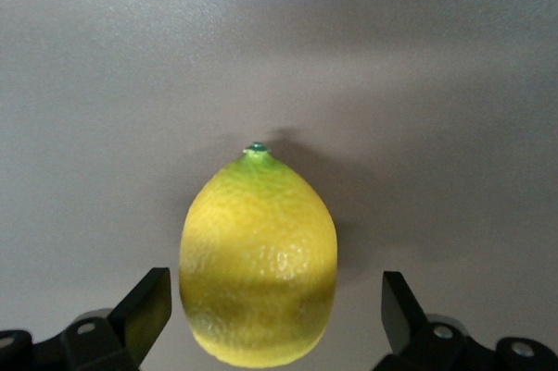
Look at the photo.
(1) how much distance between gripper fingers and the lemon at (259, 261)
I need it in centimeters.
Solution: 5.8 cm.
